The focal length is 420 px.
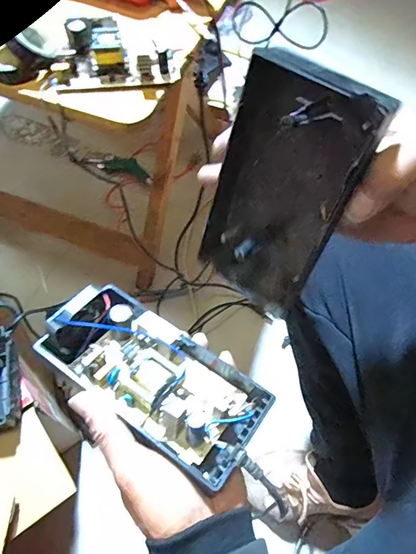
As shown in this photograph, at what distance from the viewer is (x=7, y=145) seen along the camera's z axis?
1.043m

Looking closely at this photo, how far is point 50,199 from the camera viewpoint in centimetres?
113.5

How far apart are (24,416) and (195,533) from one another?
0.338 meters

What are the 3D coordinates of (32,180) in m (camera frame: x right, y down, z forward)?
(-0.458, -0.252, 1.099)

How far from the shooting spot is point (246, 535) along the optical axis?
28.5 centimetres

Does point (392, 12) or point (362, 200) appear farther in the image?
point (392, 12)

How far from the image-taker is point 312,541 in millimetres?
743

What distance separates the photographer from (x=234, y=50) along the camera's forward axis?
120.5 cm

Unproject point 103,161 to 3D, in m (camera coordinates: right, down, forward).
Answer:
(-0.269, -0.296, 1.083)

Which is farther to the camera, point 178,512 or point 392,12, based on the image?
point 392,12

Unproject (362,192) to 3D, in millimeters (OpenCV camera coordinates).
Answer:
(92, -50, 250)

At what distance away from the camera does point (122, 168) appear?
109.8cm

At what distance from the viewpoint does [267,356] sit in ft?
2.781

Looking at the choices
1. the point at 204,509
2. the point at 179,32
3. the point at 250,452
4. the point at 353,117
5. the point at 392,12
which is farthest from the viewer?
the point at 392,12

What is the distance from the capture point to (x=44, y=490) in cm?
51.3

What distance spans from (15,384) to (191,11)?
1.596 ft

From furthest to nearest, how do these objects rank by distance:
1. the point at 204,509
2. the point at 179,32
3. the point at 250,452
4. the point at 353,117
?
the point at 250,452 > the point at 179,32 > the point at 204,509 > the point at 353,117

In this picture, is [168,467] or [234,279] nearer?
[168,467]

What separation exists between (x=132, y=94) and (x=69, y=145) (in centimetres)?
74.3

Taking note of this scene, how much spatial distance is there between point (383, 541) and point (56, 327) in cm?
29.7

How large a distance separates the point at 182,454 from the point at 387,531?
178 millimetres

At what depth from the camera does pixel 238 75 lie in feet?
4.158

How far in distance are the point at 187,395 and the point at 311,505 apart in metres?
0.441
